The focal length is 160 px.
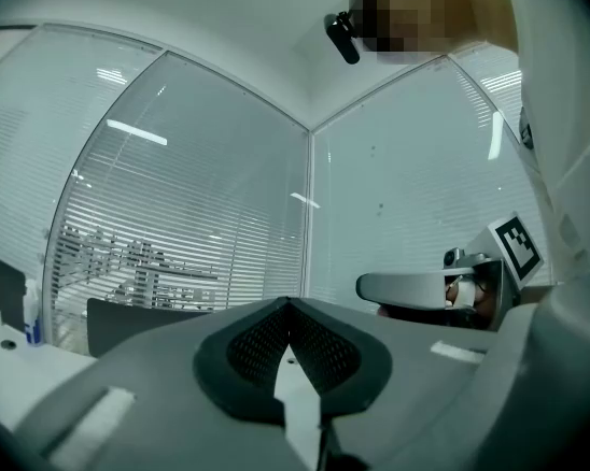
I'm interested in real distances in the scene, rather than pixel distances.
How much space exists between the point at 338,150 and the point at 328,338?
1139mm

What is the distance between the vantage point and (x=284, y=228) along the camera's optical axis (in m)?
0.95

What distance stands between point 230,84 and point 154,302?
1.26 meters

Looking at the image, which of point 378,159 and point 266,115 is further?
point 266,115

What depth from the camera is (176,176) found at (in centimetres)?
56.6

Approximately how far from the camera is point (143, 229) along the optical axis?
47.7 cm

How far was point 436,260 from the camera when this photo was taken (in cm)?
53.2

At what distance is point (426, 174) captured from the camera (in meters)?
0.58

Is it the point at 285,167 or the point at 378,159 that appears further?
the point at 285,167

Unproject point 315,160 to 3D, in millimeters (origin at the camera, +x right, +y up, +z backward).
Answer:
(160, 556, -1127)

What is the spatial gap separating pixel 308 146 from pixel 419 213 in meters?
0.93

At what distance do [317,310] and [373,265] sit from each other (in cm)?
74.0

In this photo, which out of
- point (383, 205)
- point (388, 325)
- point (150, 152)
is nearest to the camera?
point (388, 325)

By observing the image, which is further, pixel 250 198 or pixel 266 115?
pixel 266 115

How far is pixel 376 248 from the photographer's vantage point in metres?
0.73

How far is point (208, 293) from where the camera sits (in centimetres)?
63.3

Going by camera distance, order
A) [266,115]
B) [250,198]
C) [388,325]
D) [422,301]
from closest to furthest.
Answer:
[388,325] < [422,301] < [250,198] < [266,115]

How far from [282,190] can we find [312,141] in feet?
1.88

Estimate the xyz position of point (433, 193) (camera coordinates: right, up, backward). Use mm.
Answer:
(594, 169, -563)

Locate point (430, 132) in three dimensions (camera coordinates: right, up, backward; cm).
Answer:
(66.2, 47.9, -56.4)

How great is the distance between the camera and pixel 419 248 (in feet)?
1.94

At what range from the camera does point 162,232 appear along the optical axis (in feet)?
1.73

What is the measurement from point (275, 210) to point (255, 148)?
382mm
